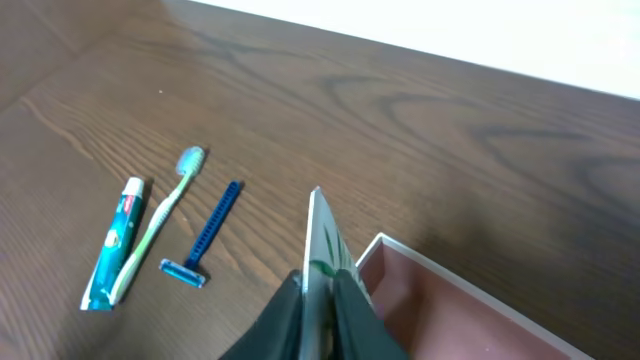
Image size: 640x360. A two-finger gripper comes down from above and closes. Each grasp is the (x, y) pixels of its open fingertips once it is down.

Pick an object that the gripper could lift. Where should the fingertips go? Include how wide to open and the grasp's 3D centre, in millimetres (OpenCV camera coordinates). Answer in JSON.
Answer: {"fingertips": [[97, 245], [160, 199]], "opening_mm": 83, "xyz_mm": [-213, 49, 367]}

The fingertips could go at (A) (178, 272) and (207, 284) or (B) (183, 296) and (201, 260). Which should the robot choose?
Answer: B

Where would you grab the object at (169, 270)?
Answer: [[177, 292], [197, 260]]

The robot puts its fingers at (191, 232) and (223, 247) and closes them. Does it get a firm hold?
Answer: Yes

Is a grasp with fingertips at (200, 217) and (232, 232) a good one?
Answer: Yes

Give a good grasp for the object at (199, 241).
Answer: [[204, 219], [229, 228]]

